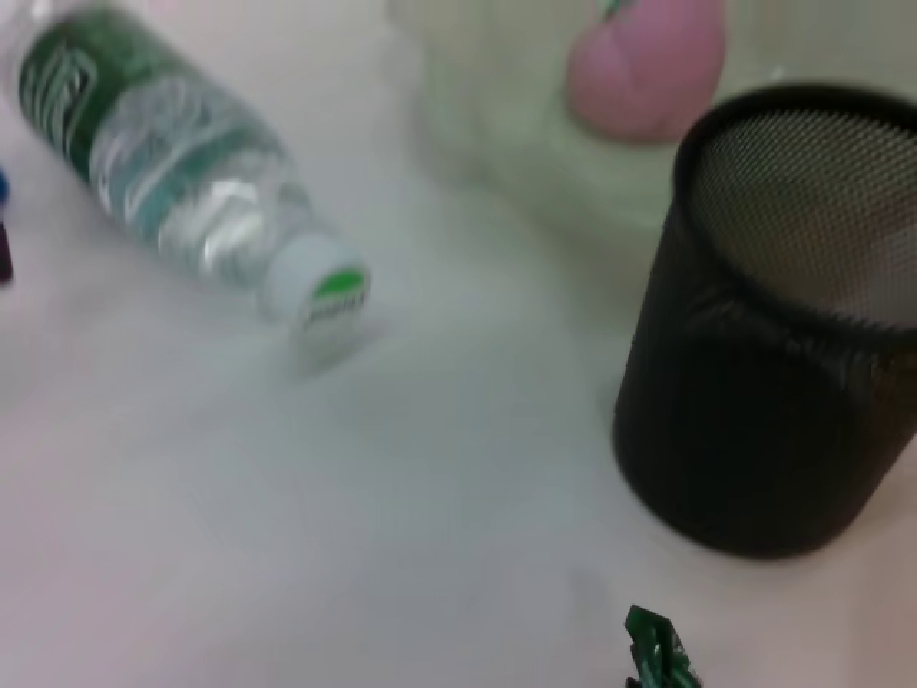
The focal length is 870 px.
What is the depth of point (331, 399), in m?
0.29
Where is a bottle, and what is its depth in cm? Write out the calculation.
Location: (185, 171)
Edge pixels: (134, 235), (240, 100)
Size in pixels = sqrt((240 - 134)**2 + (235 - 100)**2) = 172 px
Physical size ~ 5.9 cm
Depth = focal length * physical size / size in pixels = 870 * 5.9 / 172 = 29.8 cm
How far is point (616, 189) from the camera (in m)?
0.35
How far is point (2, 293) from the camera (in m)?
0.32
